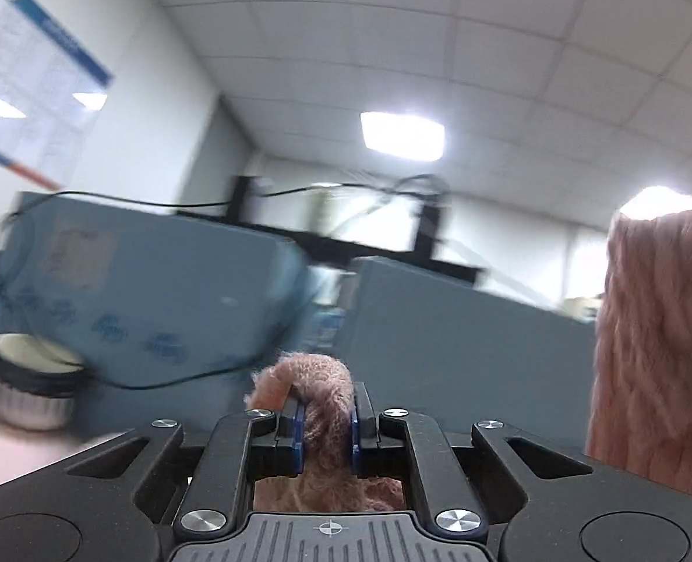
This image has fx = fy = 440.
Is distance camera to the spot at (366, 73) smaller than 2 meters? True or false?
False
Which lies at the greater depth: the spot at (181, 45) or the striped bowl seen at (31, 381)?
spot at (181, 45)
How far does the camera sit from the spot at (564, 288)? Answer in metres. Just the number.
3.78
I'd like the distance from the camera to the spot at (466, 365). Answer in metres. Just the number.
0.39
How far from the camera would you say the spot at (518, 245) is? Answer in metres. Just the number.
3.96
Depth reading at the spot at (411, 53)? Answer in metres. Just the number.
2.44
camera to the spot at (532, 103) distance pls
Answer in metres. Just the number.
2.49
